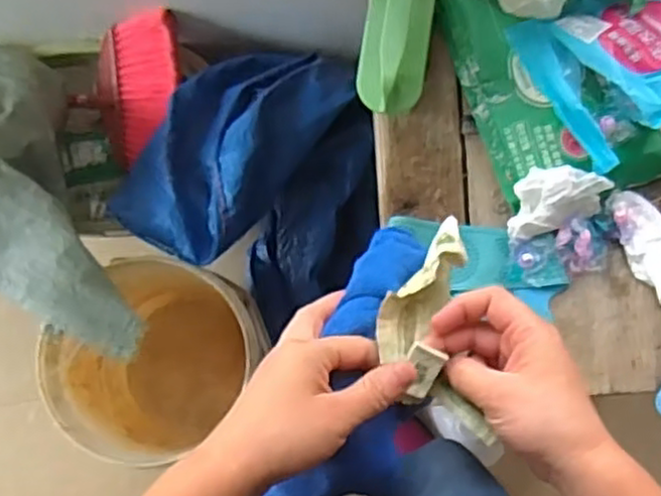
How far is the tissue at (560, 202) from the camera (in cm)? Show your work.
Opposite edges: (507, 221), (614, 185)
Real size: about 9.8 cm
Size in the image = sqrt((614 - 507)^2 + (221 - 185)^2) = 113 px
Focal length: about 730 px
Distance = focal length * real size / size in the image = 730 * 9.8 / 113 = 63.3 cm
